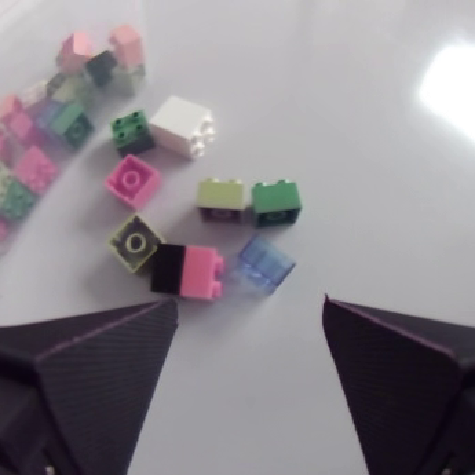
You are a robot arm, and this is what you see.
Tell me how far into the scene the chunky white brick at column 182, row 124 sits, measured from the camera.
22.6 cm
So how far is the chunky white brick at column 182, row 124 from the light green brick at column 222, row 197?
7.0 cm
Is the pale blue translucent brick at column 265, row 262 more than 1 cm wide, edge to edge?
yes
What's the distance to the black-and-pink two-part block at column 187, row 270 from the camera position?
18.8 cm
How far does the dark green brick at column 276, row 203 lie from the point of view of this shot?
20.4 cm
